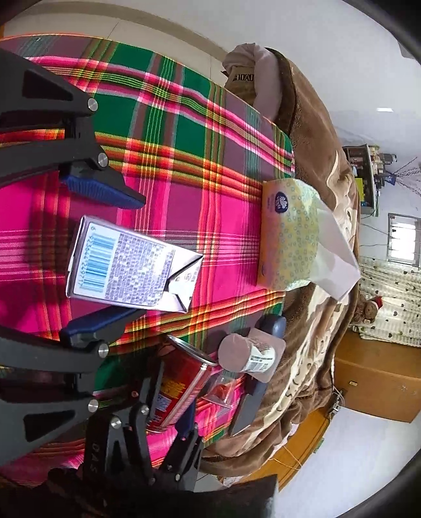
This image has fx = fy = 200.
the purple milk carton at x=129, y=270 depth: 3.5 inches
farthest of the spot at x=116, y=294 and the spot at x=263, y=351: The spot at x=263, y=351
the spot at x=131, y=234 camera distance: 3.5 inches
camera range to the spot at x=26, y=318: 3.8 inches
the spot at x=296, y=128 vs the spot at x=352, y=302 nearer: The spot at x=296, y=128
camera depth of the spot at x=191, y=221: 6.8 inches
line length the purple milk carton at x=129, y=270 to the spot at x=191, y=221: 3.7 inches
